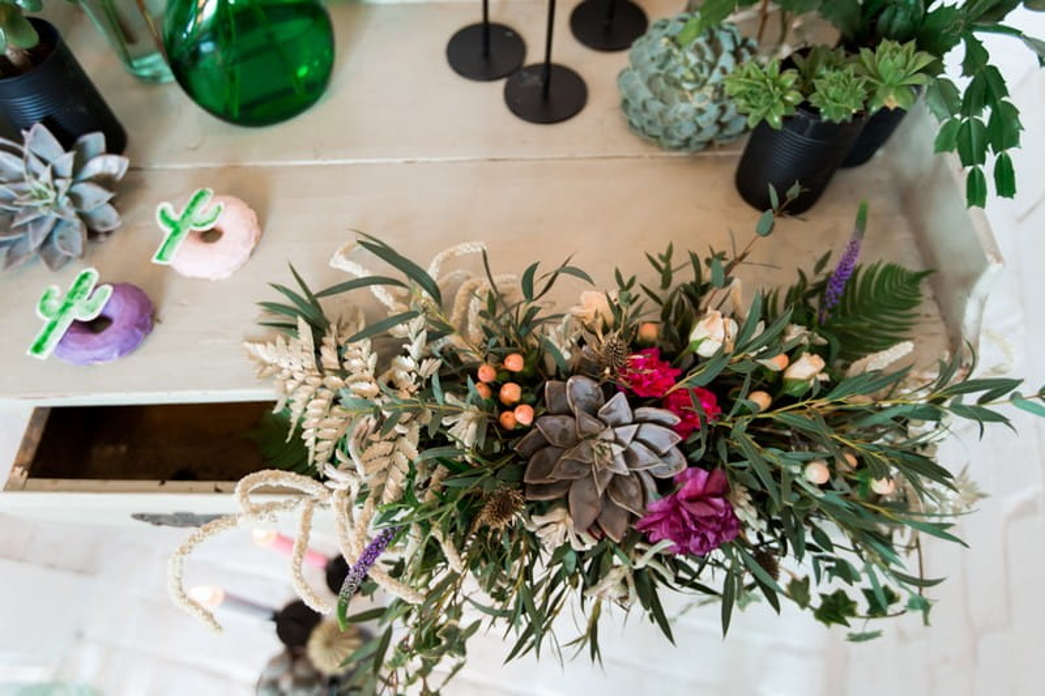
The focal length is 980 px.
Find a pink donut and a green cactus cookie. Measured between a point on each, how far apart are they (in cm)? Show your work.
Pink donut: at (220, 243), depth ≈ 82.1 cm
Green cactus cookie: at (68, 310), depth ≈ 78.2 cm
Offset in the image plane ≈ 12.4 cm
Depth offset = 82.1 - 78.2 = 3.9 cm
Straight-line distance = √(offset in the image plane² + depth offset²) = √(12.4² + 3.9²) = 13.0 cm
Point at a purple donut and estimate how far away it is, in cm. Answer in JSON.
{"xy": [110, 329], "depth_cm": 77.5}
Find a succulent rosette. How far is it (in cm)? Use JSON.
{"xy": [598, 455], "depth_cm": 67.2}
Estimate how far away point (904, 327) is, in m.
0.785
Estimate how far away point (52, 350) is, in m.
0.776
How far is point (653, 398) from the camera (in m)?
0.695
